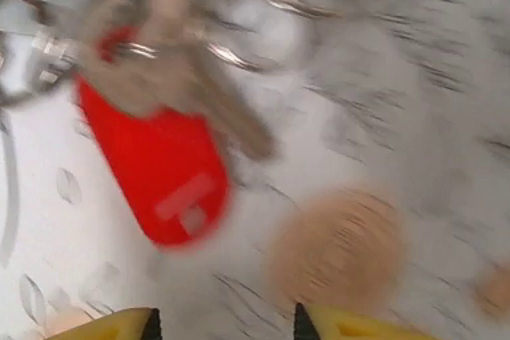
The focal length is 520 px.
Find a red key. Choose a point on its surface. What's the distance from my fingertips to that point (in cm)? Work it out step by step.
Where the fingertips would meet: at (228, 331), depth ~ 9.3 cm
Red key: at (155, 158), depth ~ 11.1 cm
Forward = object depth - fingertip depth = 11.1 - 9.3 = 1.8 cm
Right of the fingertips ~ -1.5 cm
Down from the fingertips ~ -3.0 cm
Total distance = sqrt(forward**2 + right**2 + down**2) = sqrt(1.8**2 + (-1.5)**2 + (-3.0)**2) = 3.8 cm
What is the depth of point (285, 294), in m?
0.130
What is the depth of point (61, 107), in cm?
10.6
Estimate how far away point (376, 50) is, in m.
0.120
